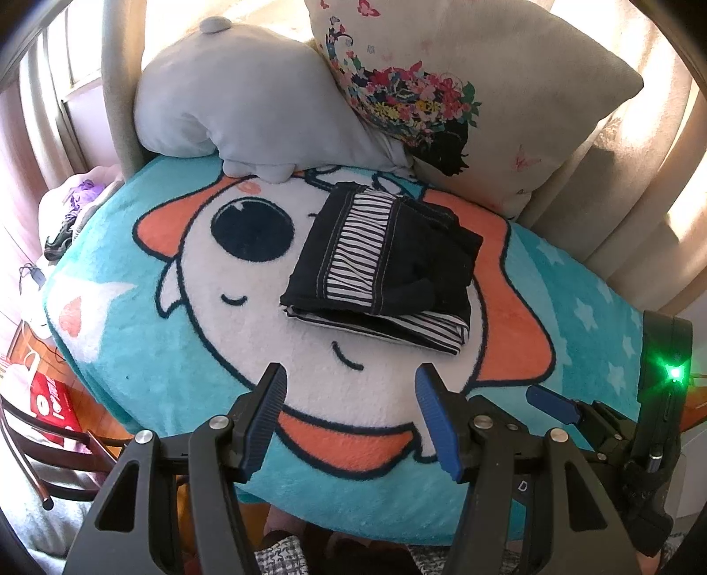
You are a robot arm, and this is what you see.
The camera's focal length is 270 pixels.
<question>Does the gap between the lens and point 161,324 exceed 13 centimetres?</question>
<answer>yes</answer>
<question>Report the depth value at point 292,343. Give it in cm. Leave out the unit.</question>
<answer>21.6</answer>
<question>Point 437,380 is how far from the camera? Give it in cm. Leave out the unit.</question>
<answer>10.3</answer>
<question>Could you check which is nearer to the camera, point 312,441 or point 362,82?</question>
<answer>point 312,441</answer>
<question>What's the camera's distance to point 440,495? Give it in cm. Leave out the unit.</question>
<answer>16.7</answer>
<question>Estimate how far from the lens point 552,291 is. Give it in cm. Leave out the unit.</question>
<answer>29.4</answer>
